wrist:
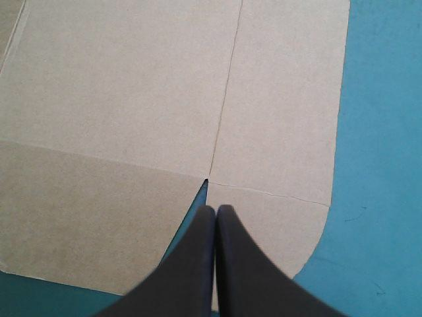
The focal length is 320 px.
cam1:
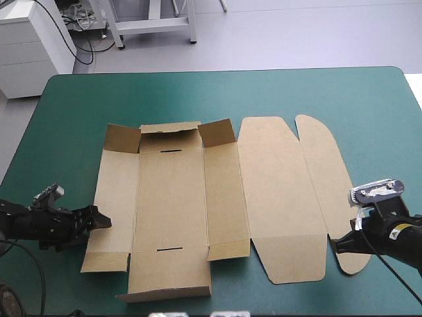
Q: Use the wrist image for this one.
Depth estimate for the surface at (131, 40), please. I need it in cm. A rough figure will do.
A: 29 centimeters.
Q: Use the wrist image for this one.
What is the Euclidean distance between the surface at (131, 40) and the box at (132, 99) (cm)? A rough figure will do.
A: 5 centimeters.
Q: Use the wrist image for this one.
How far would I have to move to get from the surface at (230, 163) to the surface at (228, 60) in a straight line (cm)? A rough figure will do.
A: 9 centimeters.
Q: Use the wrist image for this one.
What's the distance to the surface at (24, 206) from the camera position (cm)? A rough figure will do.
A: 25 centimeters.
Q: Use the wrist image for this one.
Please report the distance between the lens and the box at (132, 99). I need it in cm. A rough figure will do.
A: 28 centimeters.
